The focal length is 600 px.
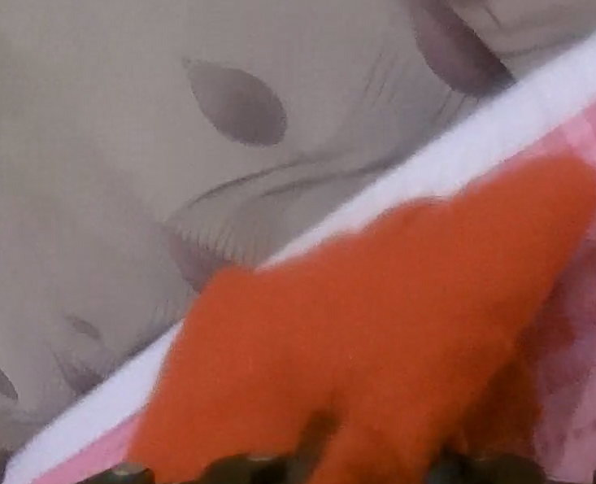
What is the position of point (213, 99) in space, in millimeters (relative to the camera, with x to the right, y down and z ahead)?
(-64, -105, 440)

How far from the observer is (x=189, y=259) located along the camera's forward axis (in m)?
0.52

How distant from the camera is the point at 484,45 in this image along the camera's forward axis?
1.269 feet

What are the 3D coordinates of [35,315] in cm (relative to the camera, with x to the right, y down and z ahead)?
(-27.2, 7.1, 58.2)

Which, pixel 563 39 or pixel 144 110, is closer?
pixel 563 39

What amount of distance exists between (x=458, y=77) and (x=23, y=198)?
0.37 metres

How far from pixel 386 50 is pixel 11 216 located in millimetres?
353

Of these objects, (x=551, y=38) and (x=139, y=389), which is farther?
(x=139, y=389)

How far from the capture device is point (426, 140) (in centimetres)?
43.1

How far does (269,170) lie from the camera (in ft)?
1.53

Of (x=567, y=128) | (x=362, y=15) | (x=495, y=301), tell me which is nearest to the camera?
(x=495, y=301)

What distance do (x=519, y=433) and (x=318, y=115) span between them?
1.035 feet

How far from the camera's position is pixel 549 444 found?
16.2 cm

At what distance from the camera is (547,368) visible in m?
0.18

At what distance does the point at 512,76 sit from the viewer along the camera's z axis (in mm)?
391

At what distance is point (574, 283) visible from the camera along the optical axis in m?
0.20

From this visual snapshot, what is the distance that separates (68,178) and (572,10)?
0.40 m

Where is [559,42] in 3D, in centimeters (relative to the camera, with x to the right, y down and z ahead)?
(16.2, -12.9, 34.7)

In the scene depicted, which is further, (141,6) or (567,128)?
(141,6)

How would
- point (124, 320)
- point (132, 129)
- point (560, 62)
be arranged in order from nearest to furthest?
point (560, 62), point (132, 129), point (124, 320)

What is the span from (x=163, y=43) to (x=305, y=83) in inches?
4.25

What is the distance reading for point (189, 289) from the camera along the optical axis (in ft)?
1.75

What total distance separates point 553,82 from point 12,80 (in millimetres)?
398
